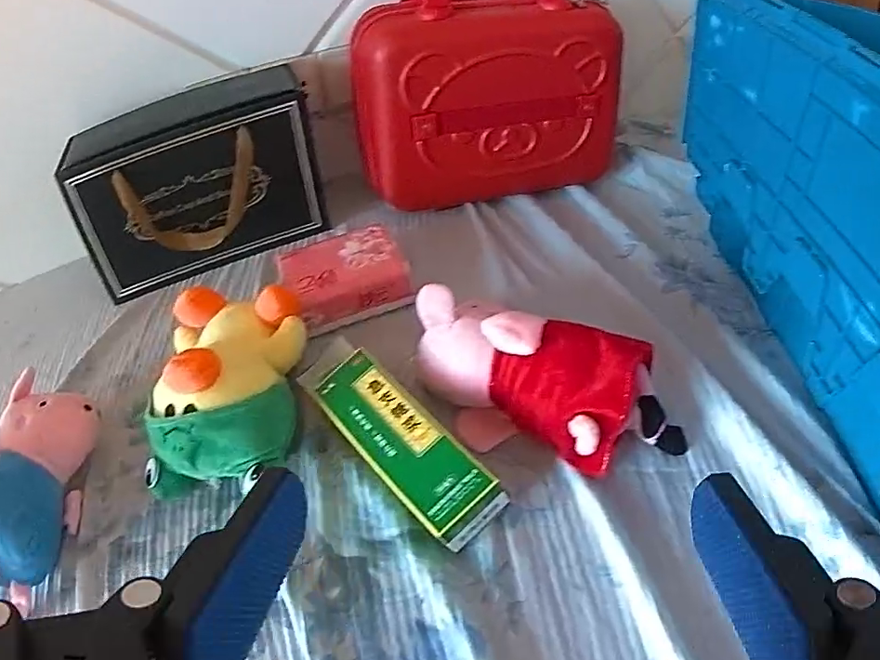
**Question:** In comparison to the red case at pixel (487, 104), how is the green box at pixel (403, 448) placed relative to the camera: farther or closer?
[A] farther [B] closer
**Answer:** B

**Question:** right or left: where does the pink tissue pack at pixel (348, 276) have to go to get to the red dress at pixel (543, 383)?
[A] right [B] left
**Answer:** A

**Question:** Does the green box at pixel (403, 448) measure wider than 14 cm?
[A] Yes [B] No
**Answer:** B

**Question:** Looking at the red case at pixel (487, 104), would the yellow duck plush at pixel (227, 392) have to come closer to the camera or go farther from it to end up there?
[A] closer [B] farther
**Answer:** B

